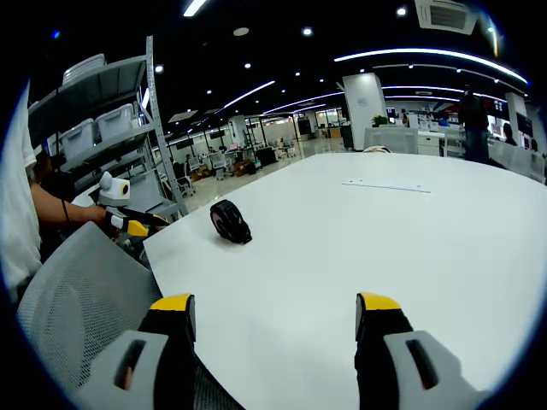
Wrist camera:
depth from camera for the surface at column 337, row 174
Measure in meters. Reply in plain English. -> In this image, the depth of the surface at column 337, row 174 is roughly 0.665 m.
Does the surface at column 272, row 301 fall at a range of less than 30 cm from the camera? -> Yes.
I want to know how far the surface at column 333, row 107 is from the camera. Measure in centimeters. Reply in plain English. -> Looking through the camera, the surface at column 333, row 107 is about 519.7 cm away.
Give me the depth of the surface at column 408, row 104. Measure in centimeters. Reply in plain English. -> The surface at column 408, row 104 has a depth from the camera of 436.9 cm.
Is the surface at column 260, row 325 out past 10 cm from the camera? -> Yes.
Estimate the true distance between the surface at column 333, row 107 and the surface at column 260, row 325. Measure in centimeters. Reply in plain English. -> The straight-line distance between the surface at column 333, row 107 and the surface at column 260, row 325 is 650.7 cm.
